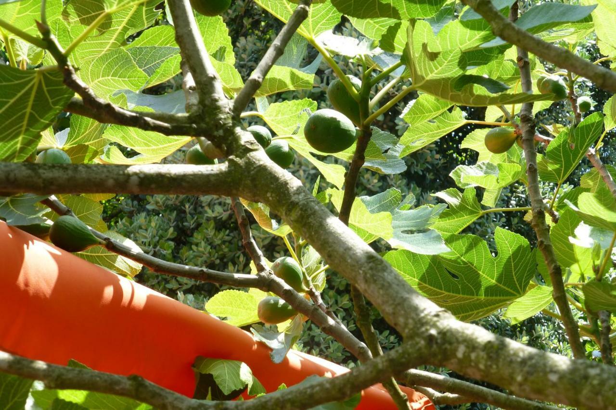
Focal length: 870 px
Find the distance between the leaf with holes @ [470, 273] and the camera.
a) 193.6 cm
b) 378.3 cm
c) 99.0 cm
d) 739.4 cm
c) 99.0 cm
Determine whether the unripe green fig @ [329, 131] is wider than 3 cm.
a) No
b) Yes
b) Yes
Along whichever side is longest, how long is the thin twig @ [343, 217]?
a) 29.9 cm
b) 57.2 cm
a) 29.9 cm
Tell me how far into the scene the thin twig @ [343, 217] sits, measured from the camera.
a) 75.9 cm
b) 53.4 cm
a) 75.9 cm
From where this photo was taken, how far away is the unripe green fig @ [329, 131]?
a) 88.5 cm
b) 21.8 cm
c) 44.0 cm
a) 88.5 cm
